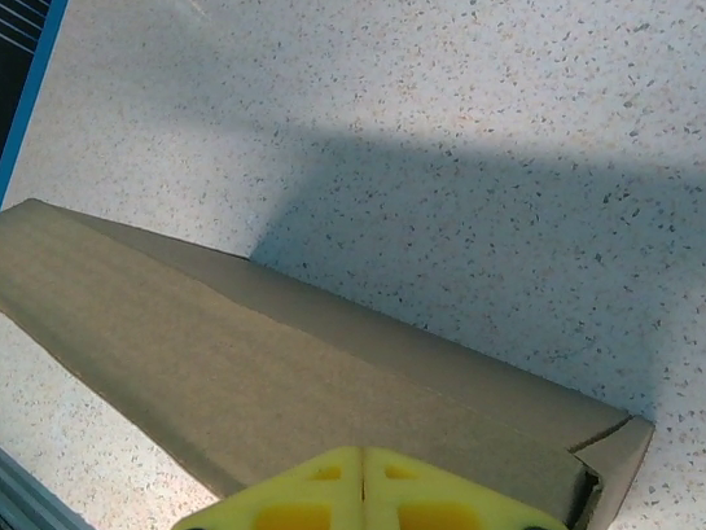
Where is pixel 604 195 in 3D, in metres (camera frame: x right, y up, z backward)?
(0.131, 0.036, -0.263)

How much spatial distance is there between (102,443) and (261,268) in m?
0.240

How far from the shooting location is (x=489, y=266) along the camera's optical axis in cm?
28.8

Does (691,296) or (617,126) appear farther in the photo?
(617,126)

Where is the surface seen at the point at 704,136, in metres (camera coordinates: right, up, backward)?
(0.171, 0.062, -0.245)

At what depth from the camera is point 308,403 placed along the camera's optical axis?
0.140 m

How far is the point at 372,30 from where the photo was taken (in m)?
0.379

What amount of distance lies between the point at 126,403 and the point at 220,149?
32.3 cm

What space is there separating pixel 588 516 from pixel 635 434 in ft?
0.317

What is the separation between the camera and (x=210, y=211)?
1.407ft

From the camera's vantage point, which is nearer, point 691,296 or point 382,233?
point 691,296

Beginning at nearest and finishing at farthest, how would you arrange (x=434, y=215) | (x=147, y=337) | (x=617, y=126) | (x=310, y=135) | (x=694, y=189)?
(x=147, y=337) < (x=694, y=189) < (x=617, y=126) < (x=434, y=215) < (x=310, y=135)

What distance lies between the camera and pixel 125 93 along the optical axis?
552 millimetres

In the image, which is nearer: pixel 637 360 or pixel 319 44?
pixel 637 360

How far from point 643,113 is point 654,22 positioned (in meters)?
0.052

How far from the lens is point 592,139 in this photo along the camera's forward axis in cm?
27.4

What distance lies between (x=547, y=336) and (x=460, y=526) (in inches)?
8.27

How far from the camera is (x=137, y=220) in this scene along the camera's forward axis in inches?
19.00

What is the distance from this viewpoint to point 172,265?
0.655 feet

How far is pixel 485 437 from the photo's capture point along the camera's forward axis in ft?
0.398

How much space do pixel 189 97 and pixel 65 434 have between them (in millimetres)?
337

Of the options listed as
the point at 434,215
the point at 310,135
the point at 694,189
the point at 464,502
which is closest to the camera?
the point at 464,502

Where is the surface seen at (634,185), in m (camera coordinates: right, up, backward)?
(0.143, 0.040, -0.257)
